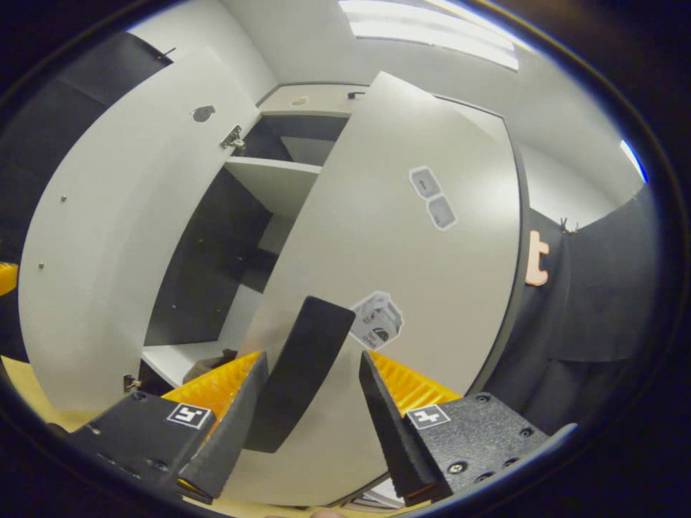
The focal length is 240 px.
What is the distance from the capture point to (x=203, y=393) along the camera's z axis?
0.076 meters

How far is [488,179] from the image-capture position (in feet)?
0.721

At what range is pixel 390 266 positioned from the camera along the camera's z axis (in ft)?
0.653

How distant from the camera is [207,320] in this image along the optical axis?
0.472 metres

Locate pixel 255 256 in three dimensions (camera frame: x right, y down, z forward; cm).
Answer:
(-24.1, -0.8, 58.6)

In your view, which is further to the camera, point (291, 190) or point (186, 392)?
point (291, 190)

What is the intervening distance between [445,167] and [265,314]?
0.249 m

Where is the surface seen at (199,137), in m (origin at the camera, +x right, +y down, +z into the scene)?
(-0.228, -0.233, 0.271)

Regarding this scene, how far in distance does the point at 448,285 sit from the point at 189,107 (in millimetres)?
441

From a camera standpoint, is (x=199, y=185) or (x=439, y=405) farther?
(x=199, y=185)

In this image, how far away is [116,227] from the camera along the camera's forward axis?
0.191 m

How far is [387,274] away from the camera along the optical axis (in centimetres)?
19.8

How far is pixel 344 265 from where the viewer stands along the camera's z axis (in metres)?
0.197

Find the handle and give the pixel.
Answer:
[299, 373]

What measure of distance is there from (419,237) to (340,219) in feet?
0.247

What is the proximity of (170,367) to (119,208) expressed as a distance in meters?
0.326

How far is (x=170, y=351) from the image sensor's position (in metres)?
0.335

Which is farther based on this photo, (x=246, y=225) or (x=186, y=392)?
(x=246, y=225)
